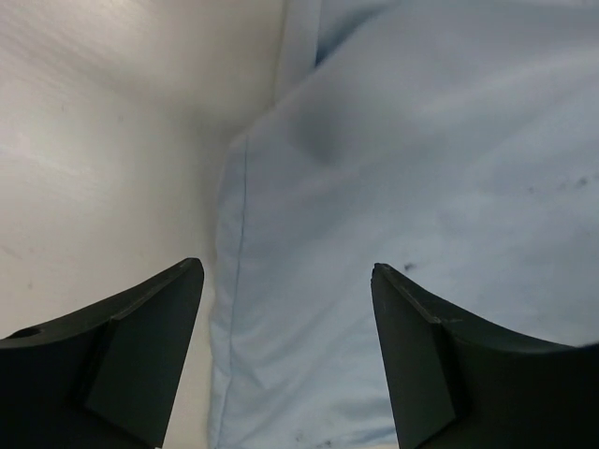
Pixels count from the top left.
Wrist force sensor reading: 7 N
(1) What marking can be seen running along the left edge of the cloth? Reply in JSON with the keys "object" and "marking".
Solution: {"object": "cloth", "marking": "a line of stitching"}
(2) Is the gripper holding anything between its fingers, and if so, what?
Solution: No, nothing is gripped.
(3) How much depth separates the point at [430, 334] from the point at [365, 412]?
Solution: roughly 11.7 inches
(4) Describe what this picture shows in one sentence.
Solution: A pale blue cloth with a stitched edge lies on a light, smooth surface, with two dark gripper fingers at the bottom of the view.
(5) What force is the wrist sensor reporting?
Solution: 7 N
